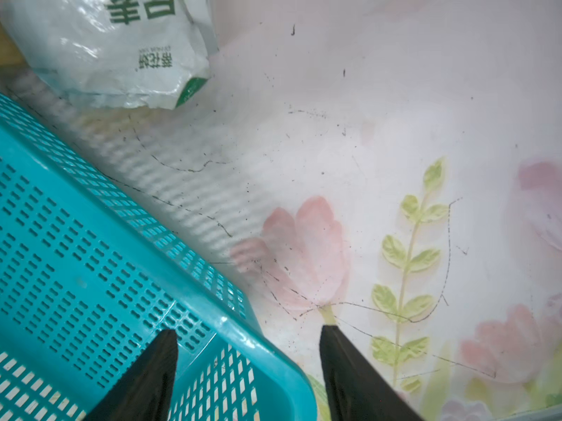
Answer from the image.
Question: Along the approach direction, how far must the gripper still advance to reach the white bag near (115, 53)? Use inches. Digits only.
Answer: 4.2

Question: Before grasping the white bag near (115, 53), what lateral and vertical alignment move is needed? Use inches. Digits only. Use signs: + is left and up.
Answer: [+3.2, +4.0]

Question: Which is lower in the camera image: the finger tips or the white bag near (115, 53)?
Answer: the finger tips

